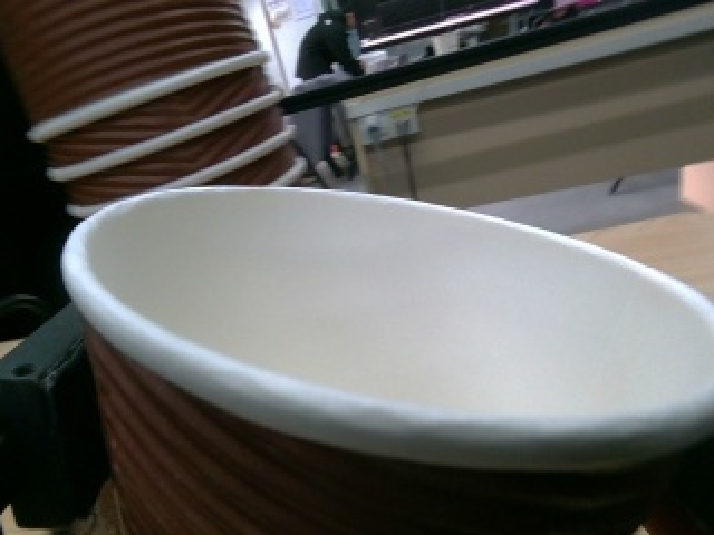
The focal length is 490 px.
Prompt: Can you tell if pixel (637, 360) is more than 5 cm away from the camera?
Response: yes

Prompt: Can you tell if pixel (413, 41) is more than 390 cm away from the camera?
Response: no

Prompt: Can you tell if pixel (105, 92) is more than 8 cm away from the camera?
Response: yes

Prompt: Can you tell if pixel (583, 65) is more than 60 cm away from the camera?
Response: yes

